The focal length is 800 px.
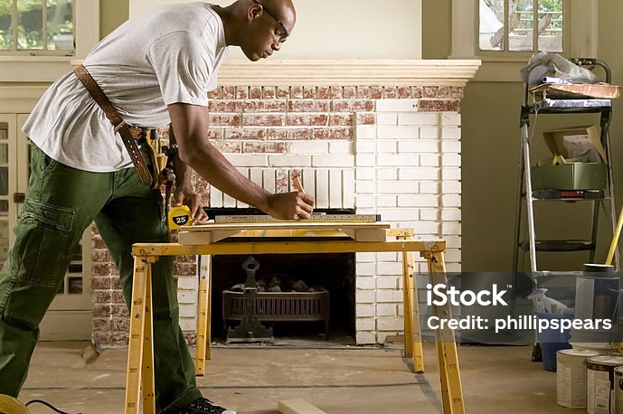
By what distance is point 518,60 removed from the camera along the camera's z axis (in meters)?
5.16

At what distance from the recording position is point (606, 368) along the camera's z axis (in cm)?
281

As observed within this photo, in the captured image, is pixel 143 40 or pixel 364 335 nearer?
pixel 143 40

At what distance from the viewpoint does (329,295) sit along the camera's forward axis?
477 cm

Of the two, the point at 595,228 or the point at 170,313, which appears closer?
the point at 170,313

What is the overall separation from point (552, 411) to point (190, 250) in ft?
5.10

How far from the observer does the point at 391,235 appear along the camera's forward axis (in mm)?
2989

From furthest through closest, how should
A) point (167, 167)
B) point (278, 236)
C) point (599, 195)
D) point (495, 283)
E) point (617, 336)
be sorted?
point (495, 283) > point (599, 195) > point (617, 336) > point (167, 167) > point (278, 236)

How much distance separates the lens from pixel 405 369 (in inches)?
150

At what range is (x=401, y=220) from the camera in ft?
15.2

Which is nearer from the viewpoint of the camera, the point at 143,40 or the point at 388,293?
the point at 143,40

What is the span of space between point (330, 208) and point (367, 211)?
0.72ft

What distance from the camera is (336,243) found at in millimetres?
2169

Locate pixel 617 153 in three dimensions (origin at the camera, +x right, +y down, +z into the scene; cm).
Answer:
(184, -32, 481)

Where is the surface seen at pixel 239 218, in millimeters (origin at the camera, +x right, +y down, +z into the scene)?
(-238, 37, 2644)

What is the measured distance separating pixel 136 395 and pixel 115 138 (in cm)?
78

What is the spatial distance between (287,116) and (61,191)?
2.34m

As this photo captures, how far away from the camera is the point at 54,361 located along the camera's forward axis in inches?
161

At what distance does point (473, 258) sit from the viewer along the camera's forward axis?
5201mm

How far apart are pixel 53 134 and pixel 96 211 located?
0.28 m

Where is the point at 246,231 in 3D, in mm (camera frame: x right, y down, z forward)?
(-172, 66, 2128)

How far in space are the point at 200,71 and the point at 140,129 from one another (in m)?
0.37

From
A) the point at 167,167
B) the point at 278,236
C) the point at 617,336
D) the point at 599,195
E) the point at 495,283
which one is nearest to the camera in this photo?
the point at 278,236
